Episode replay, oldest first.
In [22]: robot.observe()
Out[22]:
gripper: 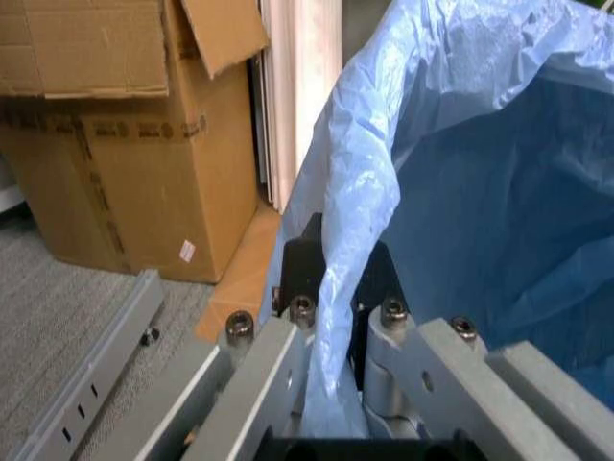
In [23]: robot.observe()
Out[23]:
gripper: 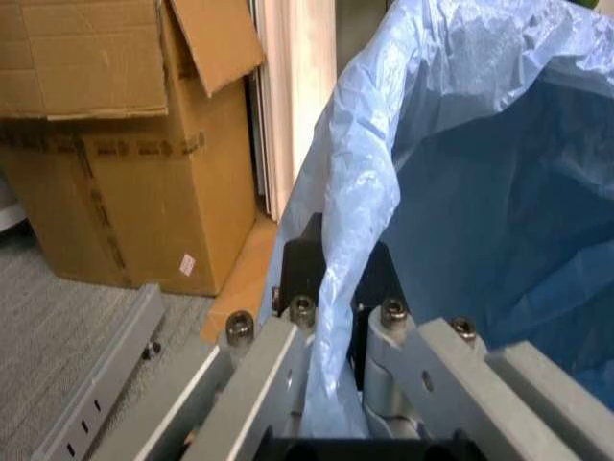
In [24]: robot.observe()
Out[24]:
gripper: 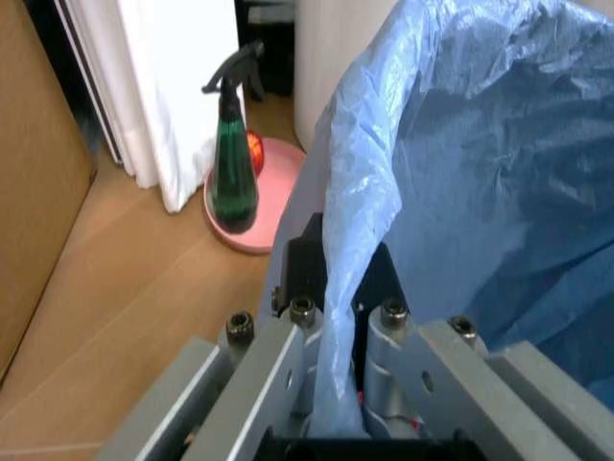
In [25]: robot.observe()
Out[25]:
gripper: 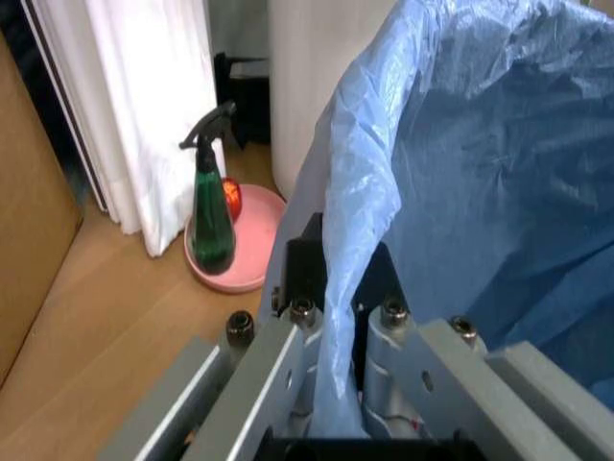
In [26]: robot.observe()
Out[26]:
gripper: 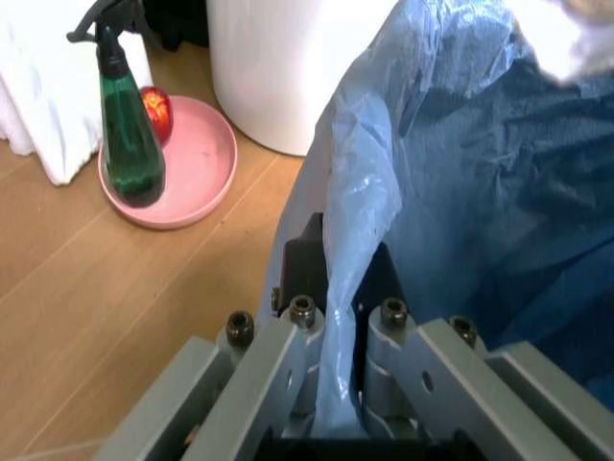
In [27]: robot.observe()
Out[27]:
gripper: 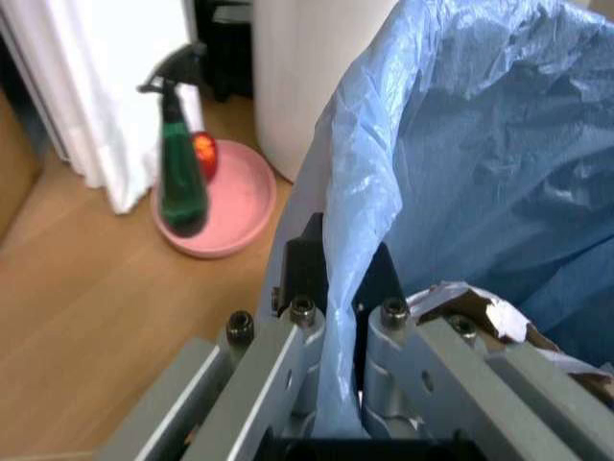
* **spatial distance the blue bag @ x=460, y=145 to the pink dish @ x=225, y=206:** 439 mm
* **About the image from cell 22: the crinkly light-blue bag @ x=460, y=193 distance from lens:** 202 mm
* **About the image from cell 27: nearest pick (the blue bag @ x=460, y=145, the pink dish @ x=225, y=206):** the blue bag
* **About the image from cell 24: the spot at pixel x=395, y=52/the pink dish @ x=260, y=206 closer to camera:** the spot at pixel x=395, y=52
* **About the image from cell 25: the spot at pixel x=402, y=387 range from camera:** 84 mm
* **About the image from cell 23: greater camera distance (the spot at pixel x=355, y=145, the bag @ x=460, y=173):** the bag @ x=460, y=173
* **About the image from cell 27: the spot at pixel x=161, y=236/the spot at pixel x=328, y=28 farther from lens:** the spot at pixel x=161, y=236
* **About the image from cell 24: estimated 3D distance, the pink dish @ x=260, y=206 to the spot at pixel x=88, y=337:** 300 mm
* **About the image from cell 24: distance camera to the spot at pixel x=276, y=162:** 613 mm
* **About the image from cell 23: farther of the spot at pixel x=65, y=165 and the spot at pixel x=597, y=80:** the spot at pixel x=65, y=165
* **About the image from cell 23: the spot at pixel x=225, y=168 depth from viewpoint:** 820 mm
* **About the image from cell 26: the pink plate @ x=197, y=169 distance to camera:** 514 mm
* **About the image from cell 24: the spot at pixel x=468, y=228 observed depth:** 211 mm
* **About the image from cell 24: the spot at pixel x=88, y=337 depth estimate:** 435 mm
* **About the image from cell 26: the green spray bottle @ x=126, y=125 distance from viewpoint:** 399 mm
